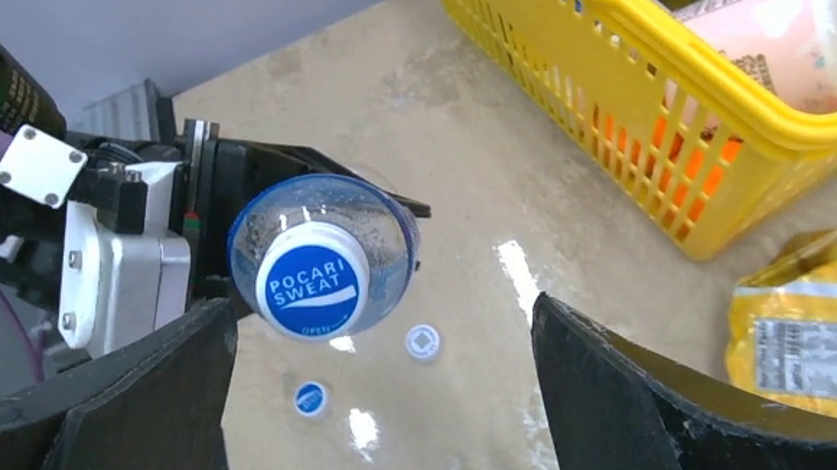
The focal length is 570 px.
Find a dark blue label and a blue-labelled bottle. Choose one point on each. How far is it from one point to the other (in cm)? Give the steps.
Dark blue label: at (312, 286), depth ~ 14.9 cm
Blue-labelled bottle: at (322, 247), depth ~ 14.8 cm
Offset across the image ~ 1.1 cm
Depth offset = 14.9 - 14.8 = 0.1 cm
Total distance = sqrt(offset across the image**2 + depth offset**2) = sqrt(1.1**2 + 0.1**2) = 1.1 cm
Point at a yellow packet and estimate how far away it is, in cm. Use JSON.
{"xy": [781, 355], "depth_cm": 38.5}
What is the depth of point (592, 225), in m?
0.492
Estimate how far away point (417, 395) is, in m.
0.471
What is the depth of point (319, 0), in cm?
69.2
